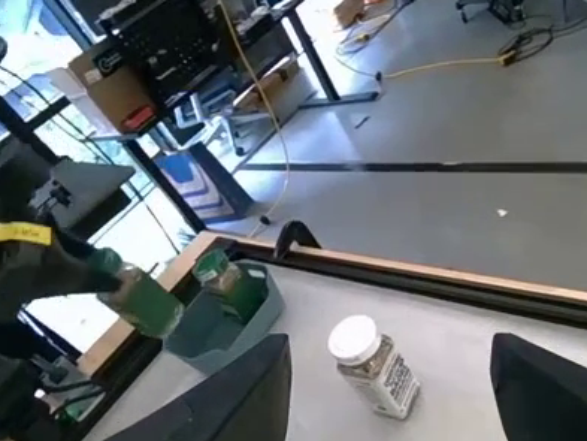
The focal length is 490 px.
Q: If I tell you to grab whichever is farther right in the image, which do you take, the white-lidded spice jar at (x=369, y=364) or the green-lidded spice jar at (x=241, y=290)?
A: the white-lidded spice jar
Q: Answer false or true: the green-lidded spice jar at (x=241, y=290) is to the right of the white-lidded spice jar at (x=369, y=364).
A: false
Q: Trimming the picture strip by strip from its bottom, does the green-lidded spice jar at (x=241, y=290) survive longer than the white-lidded spice jar at (x=369, y=364)?
A: yes
